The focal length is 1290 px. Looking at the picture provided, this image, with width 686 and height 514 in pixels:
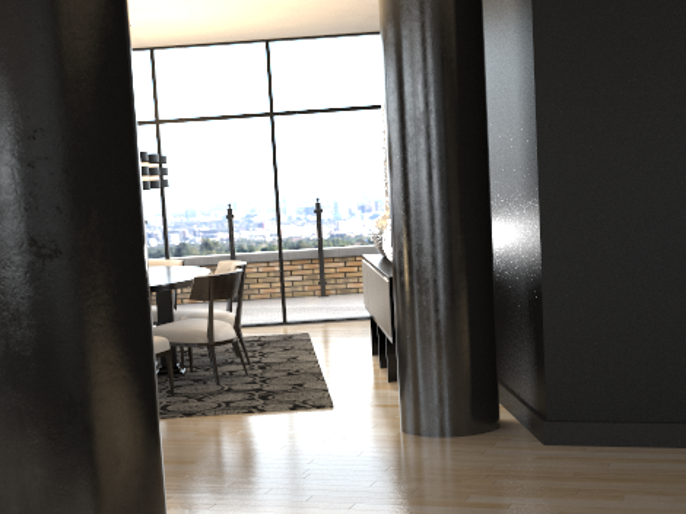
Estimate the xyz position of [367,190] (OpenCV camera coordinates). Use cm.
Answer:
(22, -63, 1254)

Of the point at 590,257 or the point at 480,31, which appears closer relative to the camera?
the point at 590,257

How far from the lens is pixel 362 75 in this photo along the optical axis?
40.9 ft

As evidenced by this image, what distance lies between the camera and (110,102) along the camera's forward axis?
350 cm

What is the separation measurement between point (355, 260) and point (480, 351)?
5.64 meters

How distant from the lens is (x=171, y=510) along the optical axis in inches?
225

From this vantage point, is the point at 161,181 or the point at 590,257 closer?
the point at 590,257

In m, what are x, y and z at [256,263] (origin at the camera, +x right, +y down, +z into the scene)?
(-0.85, 0.07, 12.54)

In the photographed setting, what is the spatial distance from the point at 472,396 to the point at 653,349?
1.02 meters

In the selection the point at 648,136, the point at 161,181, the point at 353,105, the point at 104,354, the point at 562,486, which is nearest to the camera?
the point at 104,354

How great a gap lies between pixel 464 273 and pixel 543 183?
26.7 inches

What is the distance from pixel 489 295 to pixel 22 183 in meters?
4.09

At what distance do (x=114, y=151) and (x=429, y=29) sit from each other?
3594 mm

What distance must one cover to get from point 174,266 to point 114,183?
7087 millimetres

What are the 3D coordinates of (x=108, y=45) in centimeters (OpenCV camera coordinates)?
(-64, -57, 350)

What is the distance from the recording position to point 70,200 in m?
3.39

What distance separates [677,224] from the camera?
639 cm

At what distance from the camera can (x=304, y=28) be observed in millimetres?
11686

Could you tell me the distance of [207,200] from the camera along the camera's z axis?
1247 cm

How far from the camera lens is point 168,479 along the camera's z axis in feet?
20.7

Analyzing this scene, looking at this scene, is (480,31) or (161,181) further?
(161,181)

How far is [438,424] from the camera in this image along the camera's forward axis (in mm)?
6978

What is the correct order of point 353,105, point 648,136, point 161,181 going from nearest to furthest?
point 648,136, point 161,181, point 353,105
